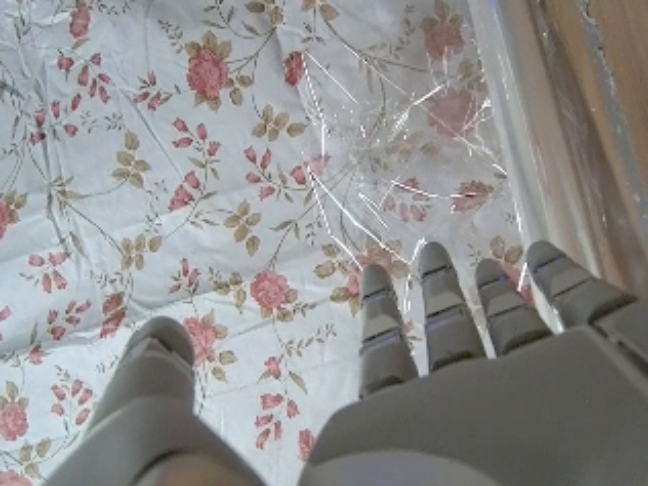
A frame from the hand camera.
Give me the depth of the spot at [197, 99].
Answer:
I'd estimate 64.2cm.
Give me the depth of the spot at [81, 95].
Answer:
I'd estimate 68.6cm.
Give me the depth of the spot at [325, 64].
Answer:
I'd estimate 60.7cm.
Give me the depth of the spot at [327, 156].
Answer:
I'd estimate 59.7cm.
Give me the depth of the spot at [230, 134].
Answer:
I'd estimate 63.5cm.
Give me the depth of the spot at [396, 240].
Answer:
I'd estimate 54.9cm.
